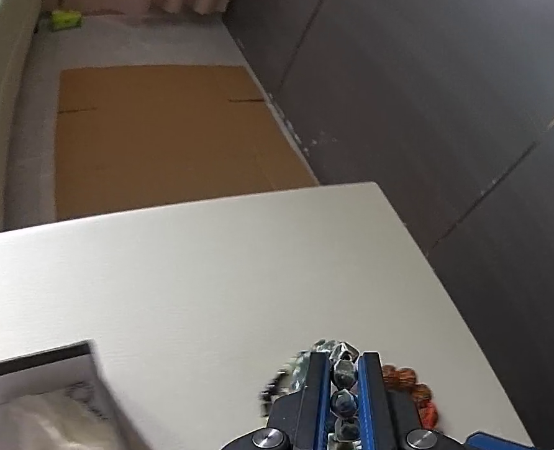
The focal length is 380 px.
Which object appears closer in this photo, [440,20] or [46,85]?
[440,20]

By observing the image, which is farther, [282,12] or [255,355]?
[282,12]

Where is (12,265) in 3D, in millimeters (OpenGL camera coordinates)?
(-185, -21, -216)

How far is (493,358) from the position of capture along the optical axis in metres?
0.616

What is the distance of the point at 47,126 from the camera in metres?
0.870

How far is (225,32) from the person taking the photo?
1487mm

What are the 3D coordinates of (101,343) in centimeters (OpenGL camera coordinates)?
(-11.0, -6.8, -21.0)

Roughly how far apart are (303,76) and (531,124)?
696 mm

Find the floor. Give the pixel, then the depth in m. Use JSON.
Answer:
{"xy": [33, 133], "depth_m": 0.839}

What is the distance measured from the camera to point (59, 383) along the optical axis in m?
0.162

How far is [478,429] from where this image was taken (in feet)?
0.788

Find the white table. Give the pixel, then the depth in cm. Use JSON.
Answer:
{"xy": [189, 267], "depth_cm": 26.5}

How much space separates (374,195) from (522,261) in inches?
14.81

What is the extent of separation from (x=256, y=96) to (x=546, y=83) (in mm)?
920

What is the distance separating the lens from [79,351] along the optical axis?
0.509 ft

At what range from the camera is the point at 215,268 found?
0.888 feet

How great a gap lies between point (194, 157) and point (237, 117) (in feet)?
0.765

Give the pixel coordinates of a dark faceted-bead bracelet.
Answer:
(343, 401)

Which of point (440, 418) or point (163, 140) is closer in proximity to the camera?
point (440, 418)

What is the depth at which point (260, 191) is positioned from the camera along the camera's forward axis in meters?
0.960
